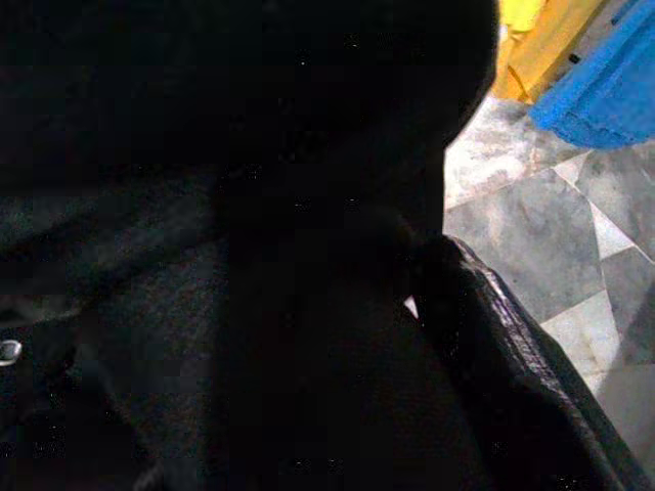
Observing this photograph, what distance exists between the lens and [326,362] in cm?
6.3

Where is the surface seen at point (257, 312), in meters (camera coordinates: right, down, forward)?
(-0.011, 0.011, 0.061)

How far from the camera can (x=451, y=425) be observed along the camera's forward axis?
6.0 centimetres

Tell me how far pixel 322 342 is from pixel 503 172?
968mm

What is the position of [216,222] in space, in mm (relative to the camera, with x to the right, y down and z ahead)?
(-17, -3, 61)

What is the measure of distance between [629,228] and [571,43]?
1.568 ft

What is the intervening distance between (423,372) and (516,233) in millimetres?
903

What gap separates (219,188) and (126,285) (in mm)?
20

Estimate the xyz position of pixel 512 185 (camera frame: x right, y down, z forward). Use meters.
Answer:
(0.408, -0.124, 0.922)

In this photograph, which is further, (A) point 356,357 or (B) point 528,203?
(B) point 528,203

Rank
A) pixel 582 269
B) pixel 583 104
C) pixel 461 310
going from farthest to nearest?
pixel 582 269 > pixel 583 104 > pixel 461 310

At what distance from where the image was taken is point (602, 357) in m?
0.811

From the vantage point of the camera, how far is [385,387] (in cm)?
6.2

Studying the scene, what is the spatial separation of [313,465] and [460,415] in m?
0.023

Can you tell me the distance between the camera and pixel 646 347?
827 millimetres

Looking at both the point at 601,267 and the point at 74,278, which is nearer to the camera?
the point at 74,278

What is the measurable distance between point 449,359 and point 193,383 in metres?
0.043

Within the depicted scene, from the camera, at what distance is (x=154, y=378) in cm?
5.7

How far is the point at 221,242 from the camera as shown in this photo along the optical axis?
63 mm

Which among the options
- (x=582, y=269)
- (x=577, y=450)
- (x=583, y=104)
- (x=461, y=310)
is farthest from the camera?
(x=582, y=269)

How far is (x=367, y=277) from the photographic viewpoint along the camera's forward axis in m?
0.078

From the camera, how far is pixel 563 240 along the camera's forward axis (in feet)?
2.911

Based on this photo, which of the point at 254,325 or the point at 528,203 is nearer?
the point at 254,325
